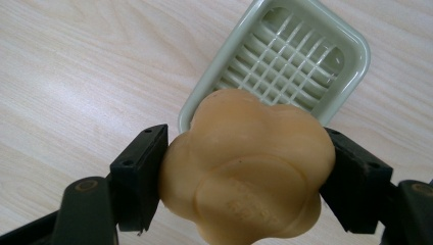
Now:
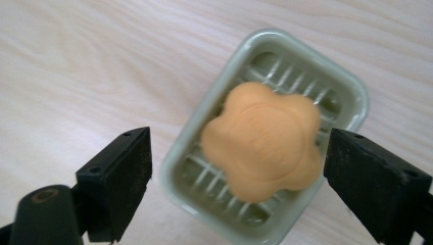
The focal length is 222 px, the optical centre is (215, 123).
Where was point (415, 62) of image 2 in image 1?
[419, 19]
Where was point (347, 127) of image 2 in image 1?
[347, 84]
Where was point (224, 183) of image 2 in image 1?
hidden
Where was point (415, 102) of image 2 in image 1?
[410, 59]
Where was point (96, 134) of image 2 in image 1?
[111, 85]
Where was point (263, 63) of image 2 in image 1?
[275, 17]
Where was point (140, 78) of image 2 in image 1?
[151, 29]
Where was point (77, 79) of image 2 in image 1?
[86, 28]
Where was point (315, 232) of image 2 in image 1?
hidden
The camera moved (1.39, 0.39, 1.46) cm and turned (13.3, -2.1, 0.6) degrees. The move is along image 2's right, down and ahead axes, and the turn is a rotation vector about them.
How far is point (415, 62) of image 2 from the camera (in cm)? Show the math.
Same point in image 1: (419, 19)
Lens distortion: small
Corrected for the turn = (419, 19) rotated by (-13.3, 2.1, -0.6) degrees = (417, 72)
Shift in y = 72 − 62 = 10 px
Pixels from centre = 72 − 123 = -51 px
Depth = (focal length × move down − pixels from centre × move ahead) / shift = (222 × 0.39 − (-51) × 1.46) / 10 = (86.58 − (-74.46)) / 10 = 161.04 / 10 = 16.1 cm
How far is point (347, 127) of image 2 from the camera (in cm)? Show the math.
Same point in image 1: (347, 84)
Lens distortion: small
Corrected for the turn = (347, 84) rotated by (-13.3, 2.1, -0.6) degrees = (356, 134)
Shift in x = 356 − 347 = 9 px, too small to triangulate
Depth ≈ 12.8 cm
